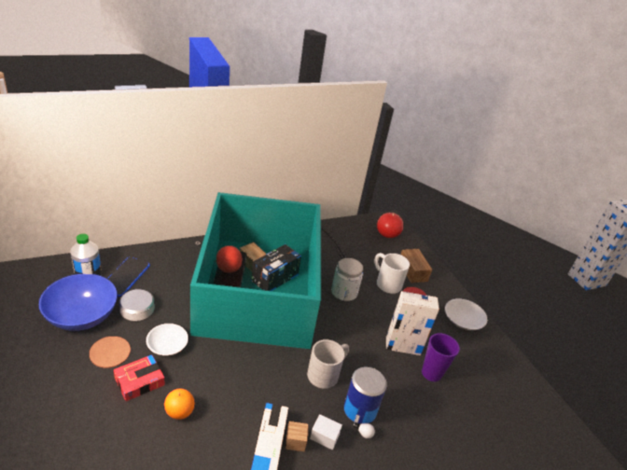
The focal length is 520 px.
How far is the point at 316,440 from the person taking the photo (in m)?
1.099

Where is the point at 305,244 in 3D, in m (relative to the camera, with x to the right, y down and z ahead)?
(-0.025, 0.030, 1.597)

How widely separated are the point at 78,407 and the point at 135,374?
0.131 meters

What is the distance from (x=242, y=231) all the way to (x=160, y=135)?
40.7 cm

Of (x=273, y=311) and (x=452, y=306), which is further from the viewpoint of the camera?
(x=452, y=306)

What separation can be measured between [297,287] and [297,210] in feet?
0.744

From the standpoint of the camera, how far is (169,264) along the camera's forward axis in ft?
4.835

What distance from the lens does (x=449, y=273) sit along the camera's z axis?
162.1cm

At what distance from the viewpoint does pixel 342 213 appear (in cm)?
213.3

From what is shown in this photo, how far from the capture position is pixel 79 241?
4.244ft

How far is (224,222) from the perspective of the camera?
1.549 m

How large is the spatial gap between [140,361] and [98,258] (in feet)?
1.115

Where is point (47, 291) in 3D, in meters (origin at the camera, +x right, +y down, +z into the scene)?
(-0.656, 0.139, 1.249)

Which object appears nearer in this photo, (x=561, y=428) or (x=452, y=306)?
(x=561, y=428)

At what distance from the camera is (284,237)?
1.580m

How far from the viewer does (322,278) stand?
152.0 centimetres

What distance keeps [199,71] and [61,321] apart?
1667 mm

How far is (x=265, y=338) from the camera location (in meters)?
1.280

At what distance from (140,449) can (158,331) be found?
0.298 meters

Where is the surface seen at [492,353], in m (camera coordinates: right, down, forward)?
(0.462, 0.309, 1.379)
